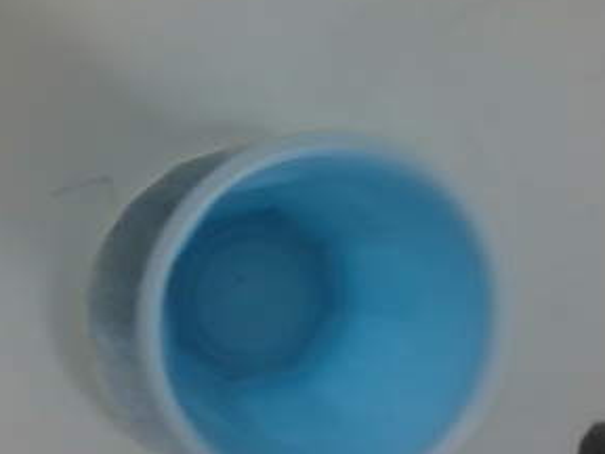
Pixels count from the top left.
Q1. Distance from camera to point 251,51: does it exceed 400 millimetres? Yes or no?
A1. No.

Q2. How far away does point 223,40 sit from the point where this was shot (millimeters)? Tell me briefly.
A2. 272 millimetres or so.

Q3. How far from the camera would you say point 43,280 is (millimeters)? Answer in a sentence.
A3. The depth is 255 millimetres.

Q4. Is point 576,120 more than 600 millimetres from where the picture was taken? Yes or no?
A4. No.

